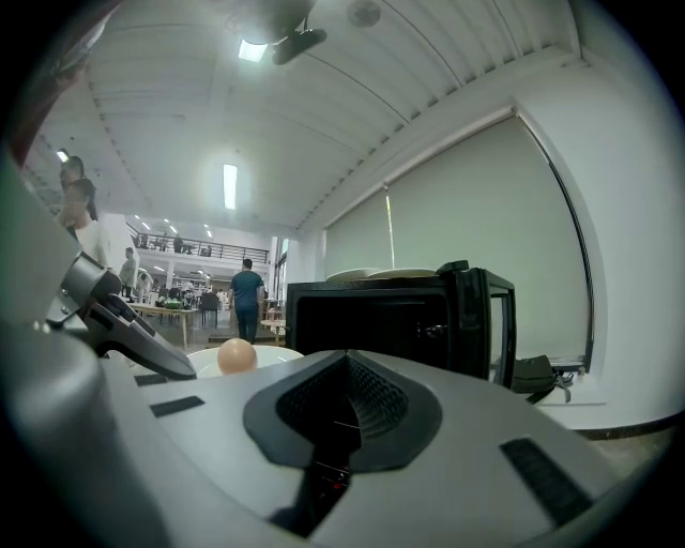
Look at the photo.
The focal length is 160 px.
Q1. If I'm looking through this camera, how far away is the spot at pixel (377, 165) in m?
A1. 1.82

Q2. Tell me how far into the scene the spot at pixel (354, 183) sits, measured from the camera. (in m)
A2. 2.22

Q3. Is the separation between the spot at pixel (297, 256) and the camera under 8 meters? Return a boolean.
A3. true

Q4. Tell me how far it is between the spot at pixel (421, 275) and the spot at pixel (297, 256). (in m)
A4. 4.00

